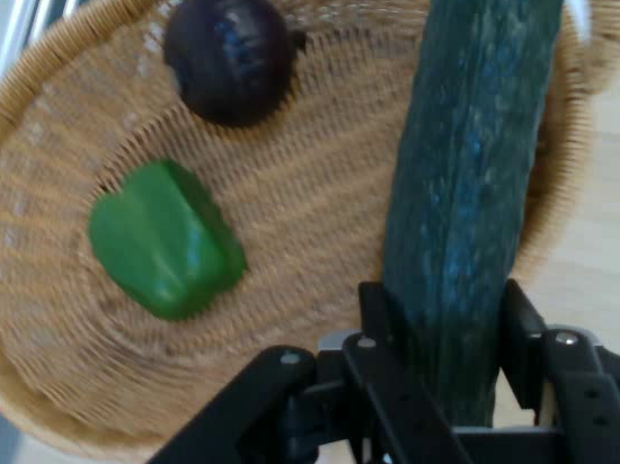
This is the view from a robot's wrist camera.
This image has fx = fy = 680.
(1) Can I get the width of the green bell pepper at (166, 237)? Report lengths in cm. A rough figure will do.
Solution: ~7 cm
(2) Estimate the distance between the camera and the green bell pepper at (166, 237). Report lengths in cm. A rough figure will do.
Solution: ~36 cm
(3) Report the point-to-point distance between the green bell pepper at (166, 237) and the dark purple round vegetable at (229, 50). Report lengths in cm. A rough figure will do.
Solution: ~10 cm
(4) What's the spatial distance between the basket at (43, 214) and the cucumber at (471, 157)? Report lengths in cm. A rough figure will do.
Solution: ~35 cm
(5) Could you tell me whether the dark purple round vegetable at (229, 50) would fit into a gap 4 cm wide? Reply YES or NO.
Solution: NO
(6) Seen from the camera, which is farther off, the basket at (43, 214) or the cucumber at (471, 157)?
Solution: the basket
